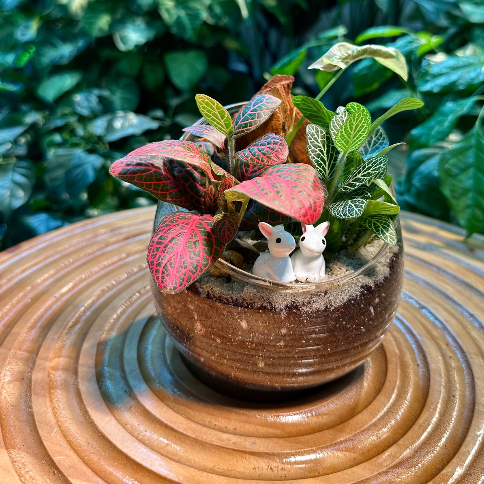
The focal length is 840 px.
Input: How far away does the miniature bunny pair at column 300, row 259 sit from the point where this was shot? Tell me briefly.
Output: Maybe 42.1 cm.
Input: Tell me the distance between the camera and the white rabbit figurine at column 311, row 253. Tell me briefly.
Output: Depth: 41.6 cm.
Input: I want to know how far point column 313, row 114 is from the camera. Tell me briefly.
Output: Roughly 46.9 cm.
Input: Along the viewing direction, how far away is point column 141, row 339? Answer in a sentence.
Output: That's 48.6 cm.
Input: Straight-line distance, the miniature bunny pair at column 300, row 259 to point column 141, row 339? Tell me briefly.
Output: Looks like 12.4 cm.
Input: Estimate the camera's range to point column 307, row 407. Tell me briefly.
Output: 43.7 cm.
